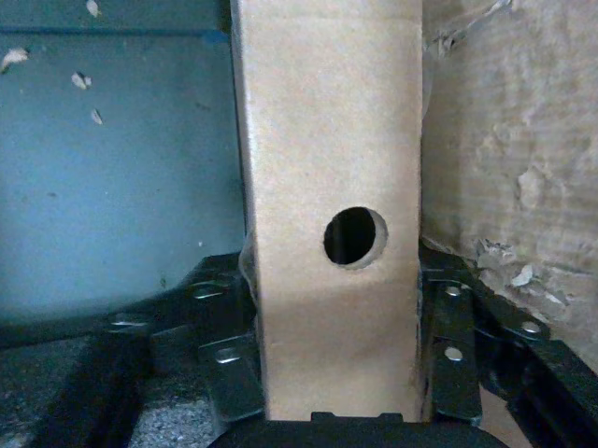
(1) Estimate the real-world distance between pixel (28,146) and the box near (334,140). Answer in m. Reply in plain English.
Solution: They're about 0.211 meters apart.
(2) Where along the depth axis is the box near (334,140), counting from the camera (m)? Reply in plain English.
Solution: Around 0.116 meters.
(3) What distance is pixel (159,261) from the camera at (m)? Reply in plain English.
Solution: It's roughly 0.275 meters from the lens.
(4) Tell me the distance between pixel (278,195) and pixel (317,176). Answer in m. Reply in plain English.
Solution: Roughly 0.012 meters.
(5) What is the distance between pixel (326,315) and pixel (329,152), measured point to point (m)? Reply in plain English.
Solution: Roughly 0.048 meters.
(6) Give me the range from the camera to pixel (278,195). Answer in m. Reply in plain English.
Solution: 0.114 meters, roughly.
